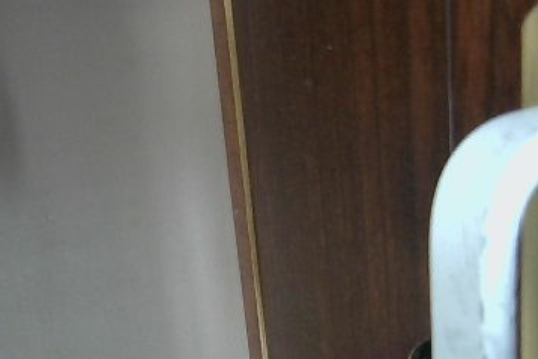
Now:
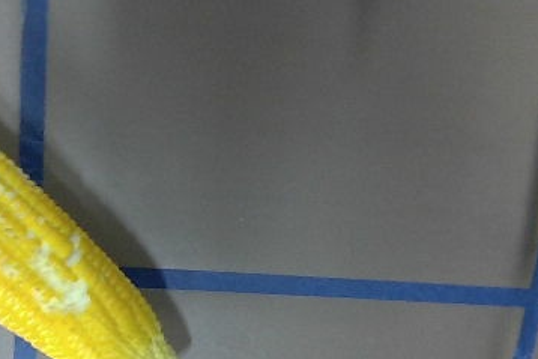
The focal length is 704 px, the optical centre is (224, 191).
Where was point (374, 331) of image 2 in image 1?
out of view
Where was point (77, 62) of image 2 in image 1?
out of view
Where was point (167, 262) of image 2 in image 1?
out of view
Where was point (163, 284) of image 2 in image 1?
out of view
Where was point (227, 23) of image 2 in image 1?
out of view
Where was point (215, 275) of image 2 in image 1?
out of view
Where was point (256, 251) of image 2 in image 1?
out of view
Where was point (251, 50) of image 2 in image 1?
out of view
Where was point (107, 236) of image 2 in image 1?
out of view
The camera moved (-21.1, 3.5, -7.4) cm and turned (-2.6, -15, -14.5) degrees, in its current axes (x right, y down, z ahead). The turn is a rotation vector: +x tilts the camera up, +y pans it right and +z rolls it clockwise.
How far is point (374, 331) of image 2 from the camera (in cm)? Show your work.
Same point in image 1: out of view, so can't triangulate
Estimated depth ≈ 34.7 cm
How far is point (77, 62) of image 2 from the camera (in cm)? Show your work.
Same point in image 1: out of view, so can't triangulate
Estimated depth ≈ 28.7 cm
